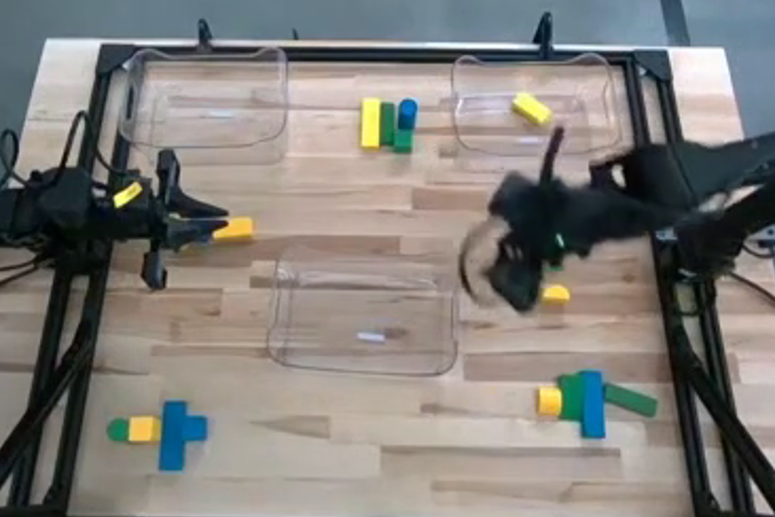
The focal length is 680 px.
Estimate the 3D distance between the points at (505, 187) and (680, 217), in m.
0.181
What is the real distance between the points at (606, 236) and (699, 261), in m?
0.311
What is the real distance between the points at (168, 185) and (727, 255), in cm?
74.9
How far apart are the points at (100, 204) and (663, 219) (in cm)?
66.1
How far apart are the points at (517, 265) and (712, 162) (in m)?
0.214
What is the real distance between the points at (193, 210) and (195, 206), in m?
0.008
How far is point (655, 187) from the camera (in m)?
0.617
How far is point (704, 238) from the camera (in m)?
0.886
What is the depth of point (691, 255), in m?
0.909
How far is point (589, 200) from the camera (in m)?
0.622
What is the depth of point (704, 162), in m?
0.626
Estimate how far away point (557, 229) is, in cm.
61.6
